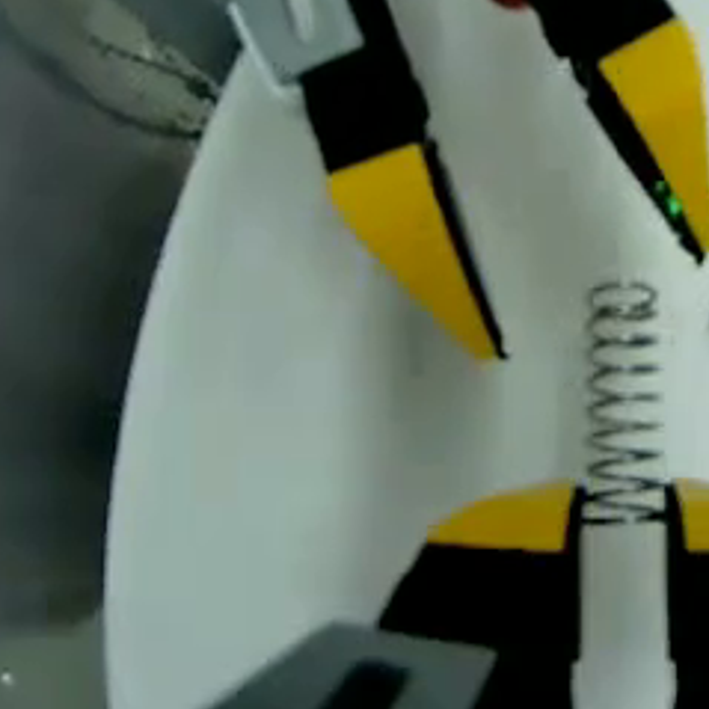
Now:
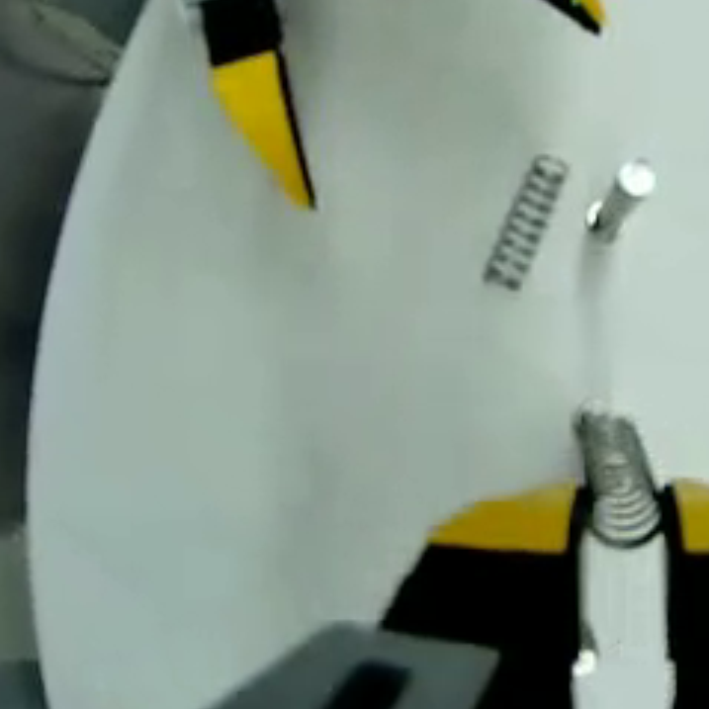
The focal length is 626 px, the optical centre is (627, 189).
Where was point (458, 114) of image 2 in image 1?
hidden
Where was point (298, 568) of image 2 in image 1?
hidden
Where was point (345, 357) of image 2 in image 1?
[531, 447]
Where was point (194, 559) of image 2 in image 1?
hidden
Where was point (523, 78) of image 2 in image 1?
out of view
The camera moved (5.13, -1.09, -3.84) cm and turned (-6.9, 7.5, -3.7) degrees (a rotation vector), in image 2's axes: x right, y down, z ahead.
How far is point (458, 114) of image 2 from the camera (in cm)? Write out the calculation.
In image 1: hidden, so can't triangulate
Depth ~ 25.4 cm
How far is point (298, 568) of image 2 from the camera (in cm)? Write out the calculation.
In image 1: hidden, so can't triangulate
Depth ~ 18.5 cm
